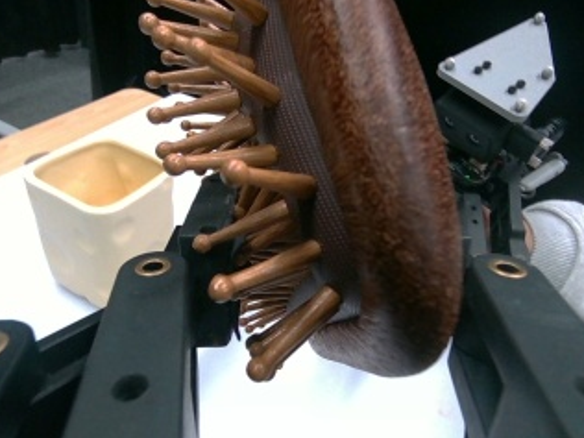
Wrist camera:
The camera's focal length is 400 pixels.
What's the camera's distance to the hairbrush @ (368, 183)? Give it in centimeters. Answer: 6.2 cm
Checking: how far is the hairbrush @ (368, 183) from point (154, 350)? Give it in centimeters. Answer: 4.0 cm
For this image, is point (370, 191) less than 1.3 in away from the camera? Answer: nope
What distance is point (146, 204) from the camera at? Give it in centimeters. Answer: 27.9 cm
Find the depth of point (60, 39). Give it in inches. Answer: 84.0 in
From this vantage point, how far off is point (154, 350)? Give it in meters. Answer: 0.058 m
